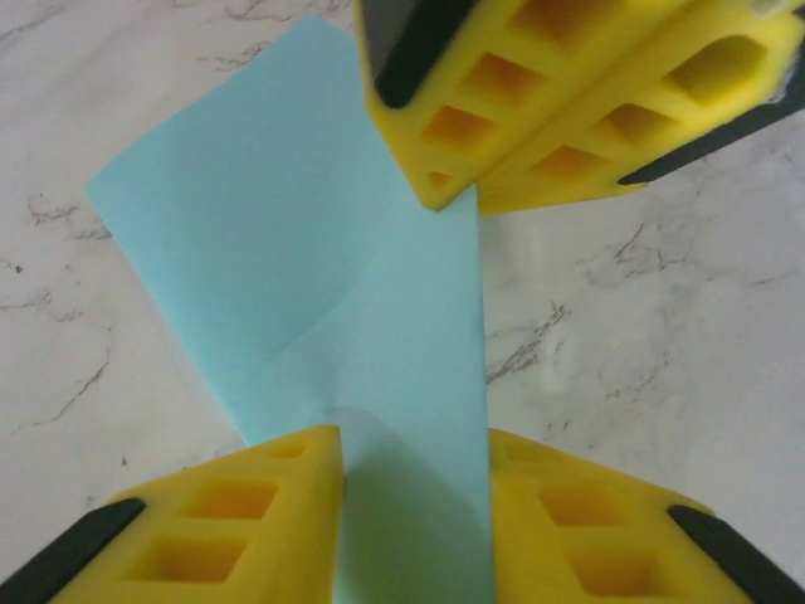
On which side, left or right, of the fingers is the creased teal sheet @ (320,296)? Answer: Left.
Question for the scene: gripper goes 4 inches ahead in its facing direction — is the creased teal sheet still beyond it? (Y/N) Answer: N.
